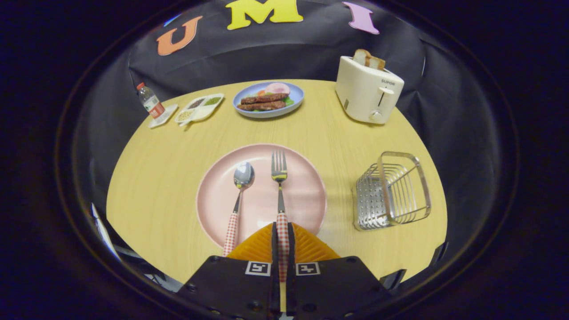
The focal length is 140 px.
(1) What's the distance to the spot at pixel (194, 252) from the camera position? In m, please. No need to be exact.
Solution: 0.14 m or so.
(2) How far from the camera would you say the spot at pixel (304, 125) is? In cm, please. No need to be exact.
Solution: That's 31 cm.
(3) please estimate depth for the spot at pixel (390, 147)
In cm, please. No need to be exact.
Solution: 28 cm or so.
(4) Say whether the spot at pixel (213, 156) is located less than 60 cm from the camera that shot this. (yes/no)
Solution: Yes.
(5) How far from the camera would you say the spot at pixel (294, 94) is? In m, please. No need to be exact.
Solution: The camera is 0.38 m from the spot at pixel (294, 94).
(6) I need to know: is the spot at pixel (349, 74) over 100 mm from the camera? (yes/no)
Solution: Yes.
